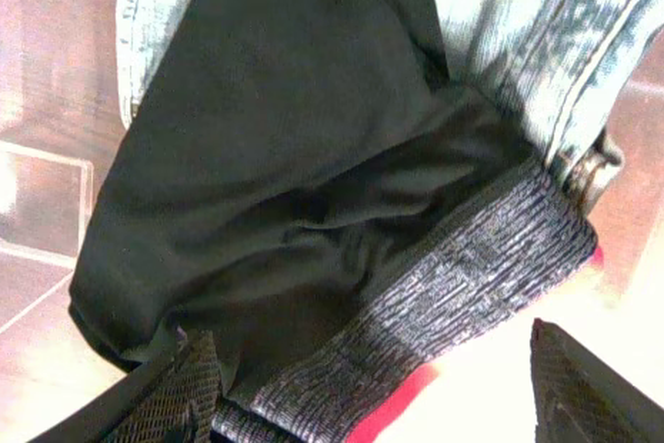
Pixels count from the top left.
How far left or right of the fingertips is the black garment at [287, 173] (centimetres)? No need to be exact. left: 3 cm
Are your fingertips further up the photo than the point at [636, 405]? yes
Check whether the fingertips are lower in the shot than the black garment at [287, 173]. yes
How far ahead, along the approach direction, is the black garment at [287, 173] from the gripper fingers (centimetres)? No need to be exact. 12 cm
